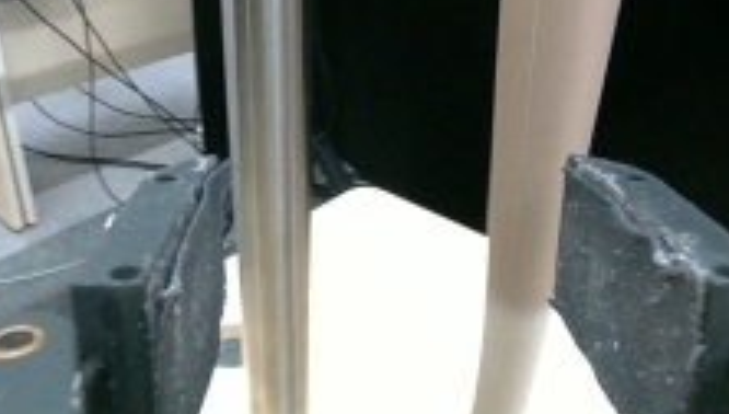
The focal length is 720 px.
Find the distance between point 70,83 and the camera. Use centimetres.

Around 155.7 centimetres

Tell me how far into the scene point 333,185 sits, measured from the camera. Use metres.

Around 1.525 metres

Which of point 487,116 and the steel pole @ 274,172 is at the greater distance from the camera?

Point 487,116

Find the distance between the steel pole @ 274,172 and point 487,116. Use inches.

Around 43.7 inches

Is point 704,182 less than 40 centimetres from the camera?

Nope

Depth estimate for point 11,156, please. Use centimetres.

Around 153.0 centimetres

